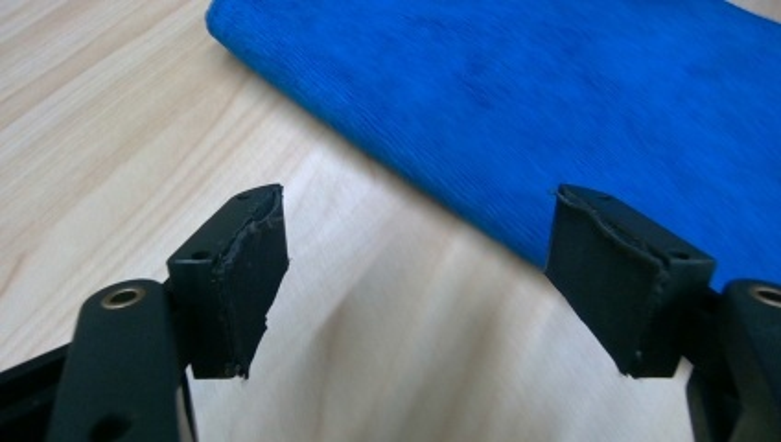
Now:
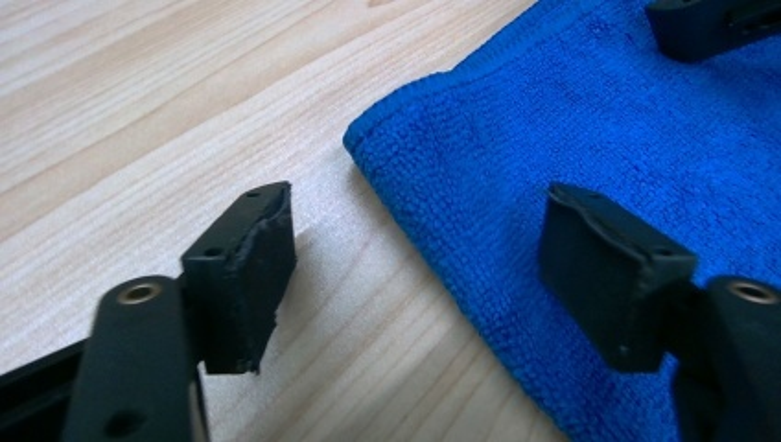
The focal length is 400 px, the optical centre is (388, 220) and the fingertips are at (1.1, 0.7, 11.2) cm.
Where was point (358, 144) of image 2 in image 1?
[215, 17]
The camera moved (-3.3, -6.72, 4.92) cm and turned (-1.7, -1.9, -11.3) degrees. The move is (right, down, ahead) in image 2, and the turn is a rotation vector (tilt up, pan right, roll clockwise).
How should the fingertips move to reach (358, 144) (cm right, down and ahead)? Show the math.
Match in image 1: (215, 17)
Lens distortion: small
Without the rotation = (215, 17) rotated by (1.7, 1.9, 11.3) degrees = (272, -25)
Parallax in y = -25 - 144 = -169 px
Pixels from centre = -25 - 220 = -245 px
Depth = (focal length * move down - pixels from centre * move ahead) / parallax = (400 * (-6.72) - (-245) * 4.92) / (-169) = (-2688 - (-1205.4)) / (-169) = -1482.6 / (-169) = 8.8 cm
Right of the camera = (x - centre x) * depth / focal length = (358 - 388) * 8.8 / 400 = -0.7 cm
Down from the camera = (y - centre y) * depth / focal length = (144 - 220) * 8.8 / 400 = -1.7 cm
From the fingertips = (right, down, depth) - fingertips = (-0.7, -1.7, 8.8) - (1.1, 0.7, 11.2) = (-1.8, -2.4, -2.4) cm
Between the fingers? no
